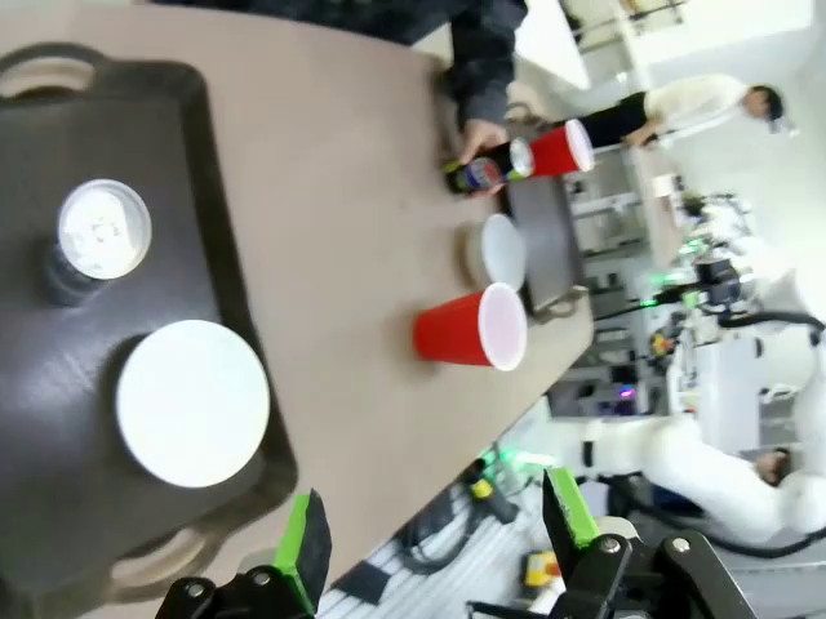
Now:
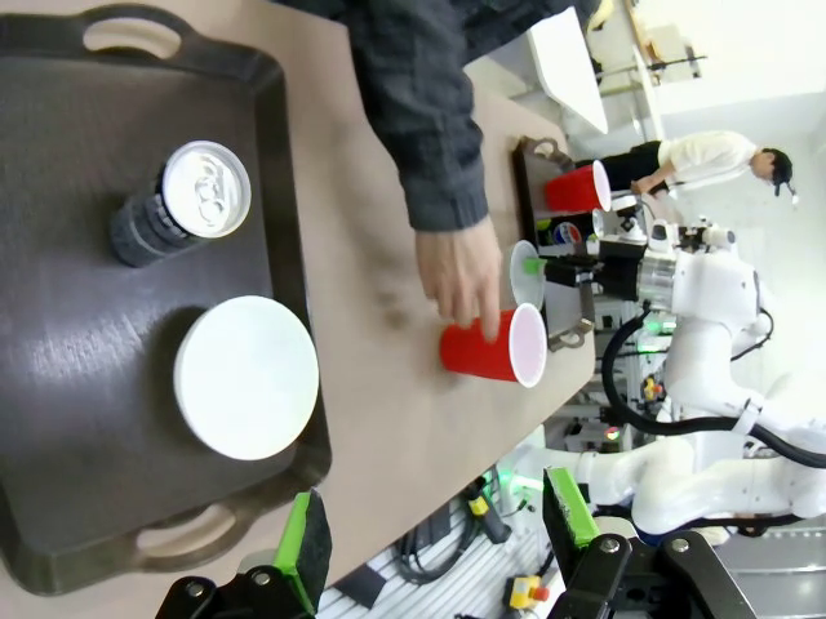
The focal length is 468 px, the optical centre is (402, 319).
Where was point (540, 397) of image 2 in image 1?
[528, 376]
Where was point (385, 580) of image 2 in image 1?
[389, 575]
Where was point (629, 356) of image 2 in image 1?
[633, 313]
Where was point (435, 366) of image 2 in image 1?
[412, 356]
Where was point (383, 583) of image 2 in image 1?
[388, 578]
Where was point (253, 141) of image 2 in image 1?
[182, 154]
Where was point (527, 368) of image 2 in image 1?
[503, 351]
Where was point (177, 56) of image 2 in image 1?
[93, 85]
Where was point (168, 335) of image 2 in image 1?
[112, 370]
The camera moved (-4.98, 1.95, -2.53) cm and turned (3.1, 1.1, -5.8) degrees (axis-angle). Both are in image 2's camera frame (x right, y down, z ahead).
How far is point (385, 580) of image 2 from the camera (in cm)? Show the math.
Same point in image 1: (389, 575)
Lens distortion: too large to triangulate
Estimated depth ≈ 68.0 cm
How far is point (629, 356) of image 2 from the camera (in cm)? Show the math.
Same point in image 1: (633, 313)
Lens distortion: too large to triangulate
Estimated depth ≈ 212.8 cm
